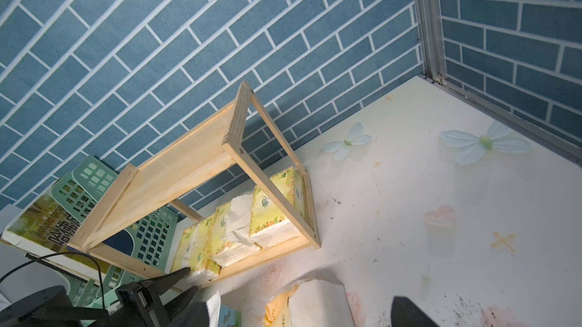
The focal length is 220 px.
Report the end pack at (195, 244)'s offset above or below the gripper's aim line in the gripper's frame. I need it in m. Go 0.218 m down.
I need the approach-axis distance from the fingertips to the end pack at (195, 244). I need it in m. About 0.285 m.
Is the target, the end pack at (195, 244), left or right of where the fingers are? Confirmed: left.
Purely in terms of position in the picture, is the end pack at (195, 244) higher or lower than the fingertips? The end pack at (195, 244) is higher in the picture.
